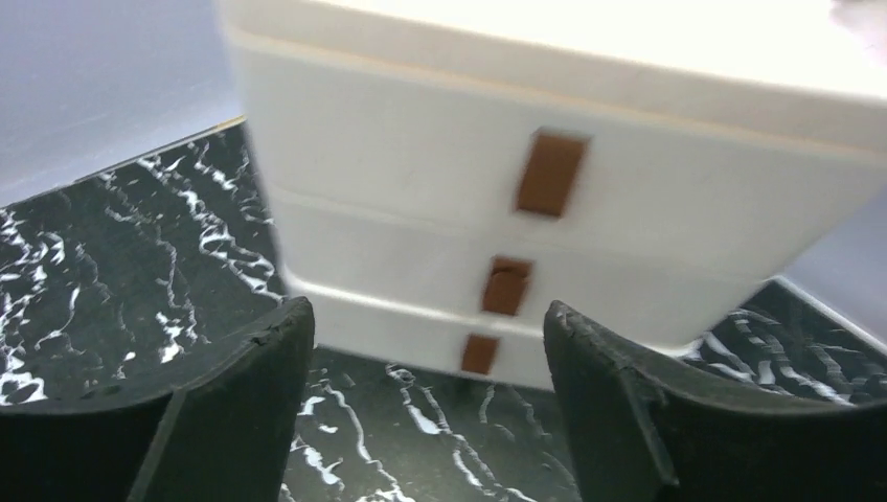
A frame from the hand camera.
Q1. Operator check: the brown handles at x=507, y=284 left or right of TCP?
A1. Relative to my fingers, the brown handles at x=507, y=284 is on my right.

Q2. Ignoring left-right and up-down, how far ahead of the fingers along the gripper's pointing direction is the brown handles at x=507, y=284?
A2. The approach depth from the fingertips to the brown handles at x=507, y=284 is about 0.057 meters.

